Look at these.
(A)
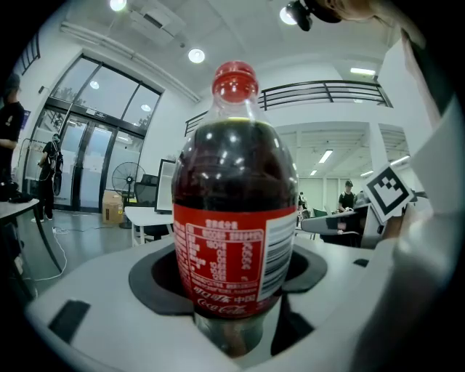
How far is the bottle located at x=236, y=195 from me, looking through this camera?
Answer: ~5.2 cm
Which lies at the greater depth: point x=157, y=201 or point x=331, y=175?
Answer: point x=331, y=175
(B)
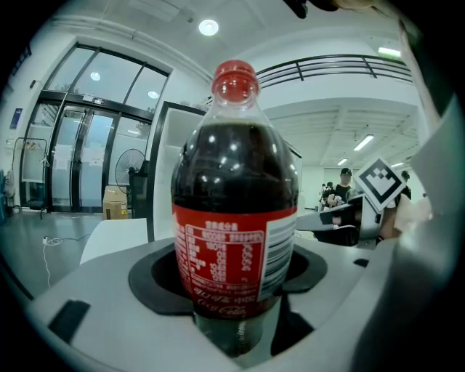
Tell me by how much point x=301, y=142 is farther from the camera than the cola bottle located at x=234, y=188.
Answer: ~316.7 cm
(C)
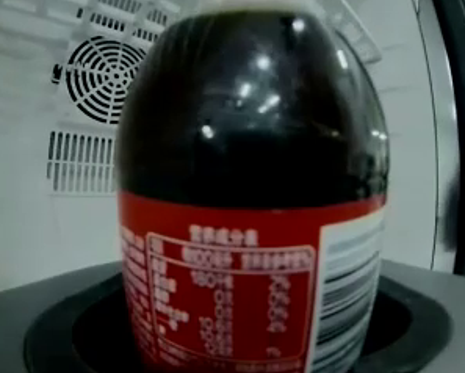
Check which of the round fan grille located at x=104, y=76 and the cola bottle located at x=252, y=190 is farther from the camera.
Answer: the round fan grille
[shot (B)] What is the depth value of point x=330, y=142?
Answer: ~274.3 cm
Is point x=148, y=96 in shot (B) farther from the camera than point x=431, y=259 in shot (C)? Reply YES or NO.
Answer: YES
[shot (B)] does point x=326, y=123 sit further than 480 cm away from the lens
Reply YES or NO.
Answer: NO
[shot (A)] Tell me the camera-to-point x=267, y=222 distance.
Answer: ~5.2 cm
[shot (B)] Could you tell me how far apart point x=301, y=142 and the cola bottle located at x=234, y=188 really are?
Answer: ~419.5 cm
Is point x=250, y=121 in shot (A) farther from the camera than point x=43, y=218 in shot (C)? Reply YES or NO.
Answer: NO
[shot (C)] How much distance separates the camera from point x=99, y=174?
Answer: ~18.9 cm
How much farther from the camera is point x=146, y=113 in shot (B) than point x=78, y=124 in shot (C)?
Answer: 208.1 cm
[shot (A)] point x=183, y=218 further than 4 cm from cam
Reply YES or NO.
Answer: YES
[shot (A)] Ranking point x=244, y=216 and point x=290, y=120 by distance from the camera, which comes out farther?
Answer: point x=290, y=120
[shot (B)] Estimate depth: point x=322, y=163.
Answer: ~443.9 cm
